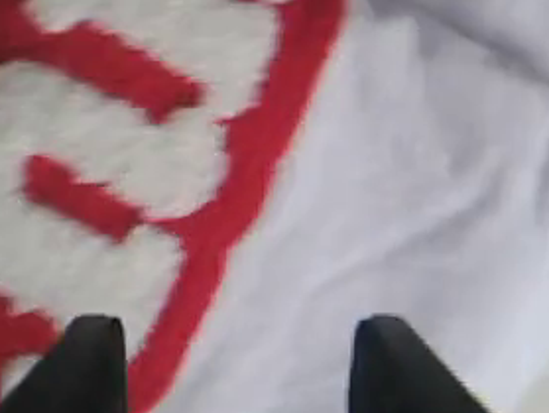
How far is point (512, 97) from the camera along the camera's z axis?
233 mm

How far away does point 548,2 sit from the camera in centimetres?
23.3

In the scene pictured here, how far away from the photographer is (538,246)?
249mm

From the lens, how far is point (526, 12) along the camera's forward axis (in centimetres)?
23.2

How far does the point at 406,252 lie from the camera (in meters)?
0.229

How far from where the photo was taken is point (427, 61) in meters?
0.220

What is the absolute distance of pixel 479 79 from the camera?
0.227 m

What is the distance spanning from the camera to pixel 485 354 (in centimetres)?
24.9
